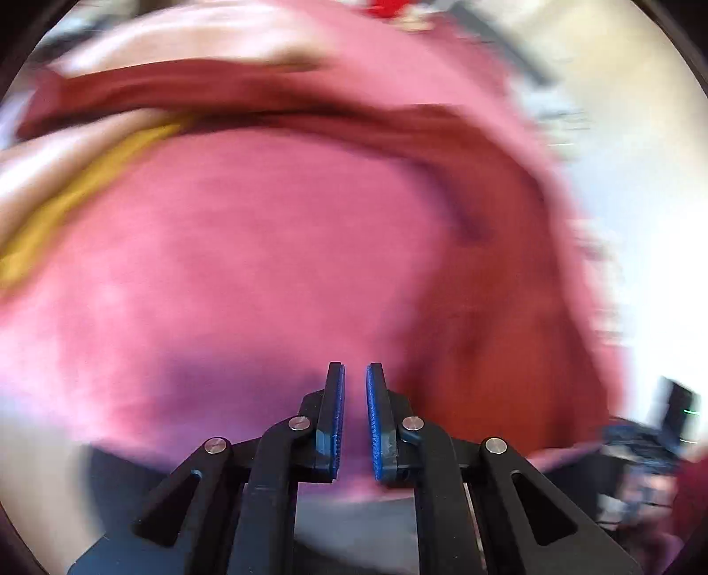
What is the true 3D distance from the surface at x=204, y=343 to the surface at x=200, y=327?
0.9cm
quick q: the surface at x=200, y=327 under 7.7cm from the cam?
no
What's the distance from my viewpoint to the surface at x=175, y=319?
13.0cm
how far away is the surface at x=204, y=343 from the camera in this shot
13.3cm
